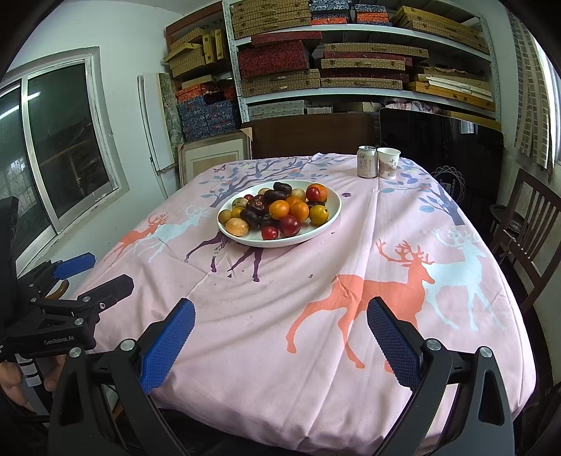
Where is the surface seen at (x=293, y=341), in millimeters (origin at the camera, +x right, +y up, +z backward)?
(13, -114, -221)

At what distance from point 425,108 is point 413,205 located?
1.212m

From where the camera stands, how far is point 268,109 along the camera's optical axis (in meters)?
1.309

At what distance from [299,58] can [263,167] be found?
0.836 m

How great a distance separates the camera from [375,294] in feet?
0.844

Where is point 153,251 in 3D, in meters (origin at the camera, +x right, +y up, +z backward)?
(-0.280, -0.027, -0.412)

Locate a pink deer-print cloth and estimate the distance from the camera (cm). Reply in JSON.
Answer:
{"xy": [385, 245], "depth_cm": 33.8}

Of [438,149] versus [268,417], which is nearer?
[268,417]

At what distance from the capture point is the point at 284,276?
0.323m

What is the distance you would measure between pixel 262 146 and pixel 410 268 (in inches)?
53.15

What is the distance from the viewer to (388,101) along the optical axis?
3.608 ft

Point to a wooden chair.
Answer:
(526, 224)

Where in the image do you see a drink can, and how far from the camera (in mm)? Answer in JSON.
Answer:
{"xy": [366, 161], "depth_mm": 568}

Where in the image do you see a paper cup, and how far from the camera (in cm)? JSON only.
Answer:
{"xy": [388, 162], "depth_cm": 54.0}

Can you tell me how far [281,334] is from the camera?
22.9 cm

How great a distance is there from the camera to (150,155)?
1.333 m

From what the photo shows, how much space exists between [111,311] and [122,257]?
17.2cm

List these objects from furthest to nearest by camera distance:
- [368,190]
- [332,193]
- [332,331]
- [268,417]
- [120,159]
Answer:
[120,159] → [368,190] → [332,193] → [332,331] → [268,417]

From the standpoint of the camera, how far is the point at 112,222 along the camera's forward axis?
1090mm

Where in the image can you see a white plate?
(328,222)

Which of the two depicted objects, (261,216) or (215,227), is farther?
(215,227)

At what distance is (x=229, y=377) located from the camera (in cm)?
18.6
